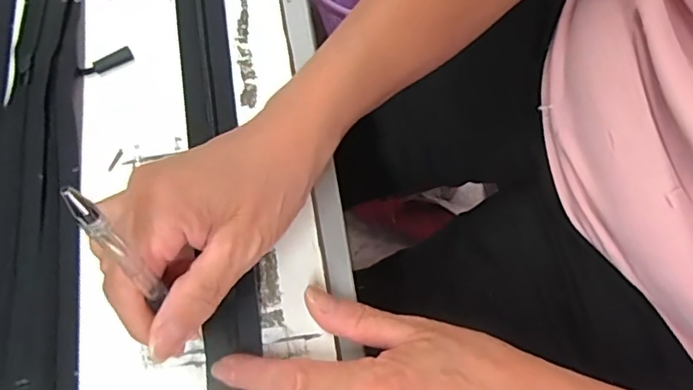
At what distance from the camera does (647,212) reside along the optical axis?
0.317 metres

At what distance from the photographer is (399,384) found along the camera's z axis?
24.9 cm

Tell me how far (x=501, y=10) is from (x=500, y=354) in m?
0.220

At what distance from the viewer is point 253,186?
0.247 metres

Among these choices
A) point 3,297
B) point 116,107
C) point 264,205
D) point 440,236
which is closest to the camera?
point 264,205

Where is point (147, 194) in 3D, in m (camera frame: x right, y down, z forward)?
(-0.084, 0.000, 0.227)

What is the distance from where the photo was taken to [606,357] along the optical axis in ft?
1.231

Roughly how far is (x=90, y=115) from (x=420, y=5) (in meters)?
0.205

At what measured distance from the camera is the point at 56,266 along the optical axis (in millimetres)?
306

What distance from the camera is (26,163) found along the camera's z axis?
12.20 inches

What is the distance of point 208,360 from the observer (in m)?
0.290

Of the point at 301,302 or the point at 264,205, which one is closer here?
the point at 264,205

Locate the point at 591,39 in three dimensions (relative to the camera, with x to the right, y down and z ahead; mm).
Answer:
(158, -100, 346)

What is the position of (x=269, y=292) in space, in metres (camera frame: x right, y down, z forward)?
(-0.043, 0.054, 0.299)

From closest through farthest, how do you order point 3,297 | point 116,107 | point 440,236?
point 3,297 → point 116,107 → point 440,236

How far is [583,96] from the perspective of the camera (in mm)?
346

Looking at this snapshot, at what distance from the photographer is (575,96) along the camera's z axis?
353mm

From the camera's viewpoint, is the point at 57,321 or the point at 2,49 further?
the point at 2,49

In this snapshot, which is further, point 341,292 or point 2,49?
point 2,49

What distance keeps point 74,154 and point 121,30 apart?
0.275ft

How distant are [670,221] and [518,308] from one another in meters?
0.120

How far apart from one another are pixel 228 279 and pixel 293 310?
6.5cm
